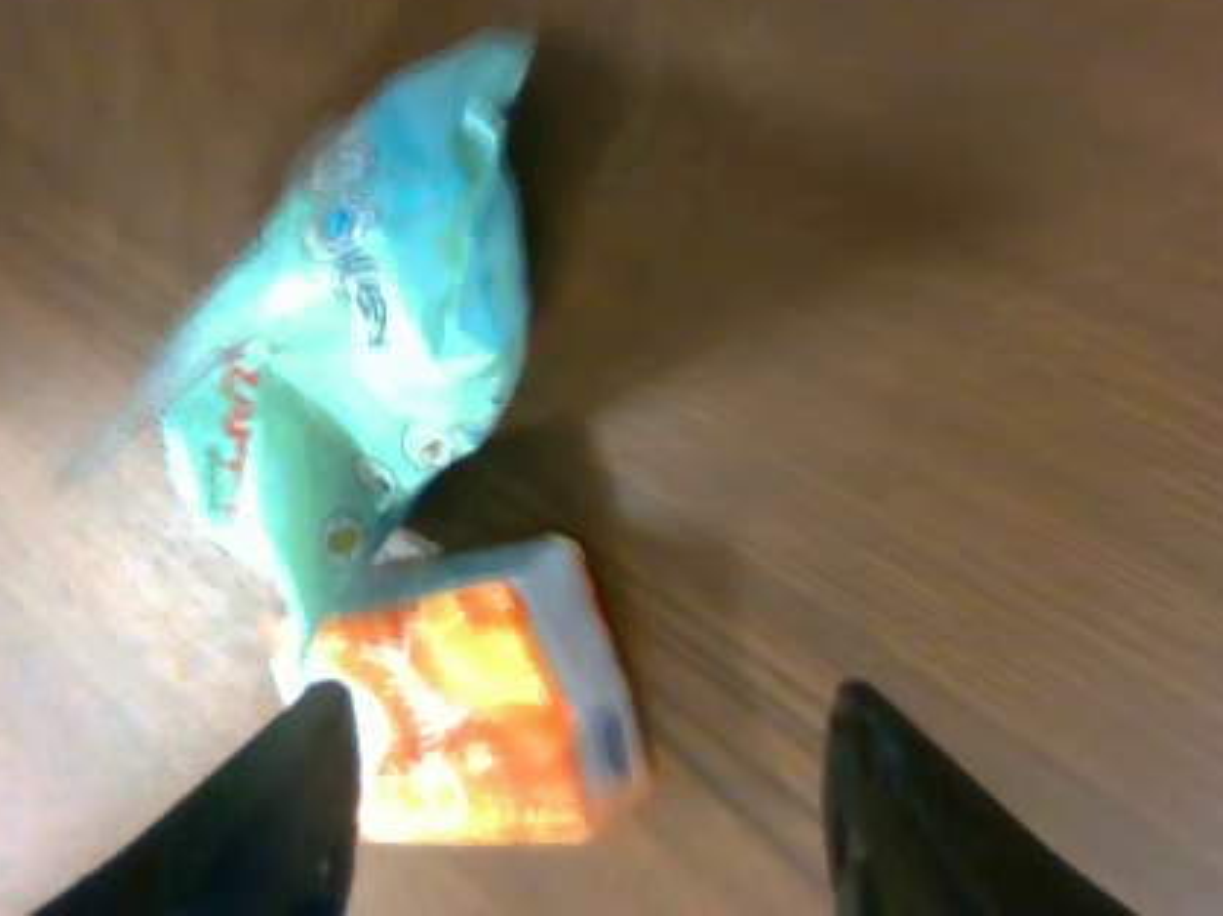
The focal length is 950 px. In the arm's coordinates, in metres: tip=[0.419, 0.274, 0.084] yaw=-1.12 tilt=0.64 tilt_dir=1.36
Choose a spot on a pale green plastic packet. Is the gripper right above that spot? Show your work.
Pale green plastic packet: pixel (335, 373)
Spot straight below the gripper: (821, 562)
Error right in the image ≈ -0.082 m
Error up in the image ≈ 0.033 m
Image right, in the arm's axes = (cos(yaw), sin(yaw)) = (cos(-1.12), sin(-1.12)) = (0.436, -0.900)
Image up, in the arm's axes = (-sin(yaw), cos(yaw)) = (0.900, 0.436)
Move = error right · image right + error up · image up = -0.082 · (0.436, -0.900) + 0.033 · (0.900, 0.436) = (-0.006, 0.088) m
New position = tip + move = (0.419, 0.274) + (-0.006, 0.088) = (0.413, 0.362) m
Distance to move = √((-0.006)² + 0.088²) = 0.088 m
Lined up (within 0.02 m)? 0.088 ≥ 0.02, so no
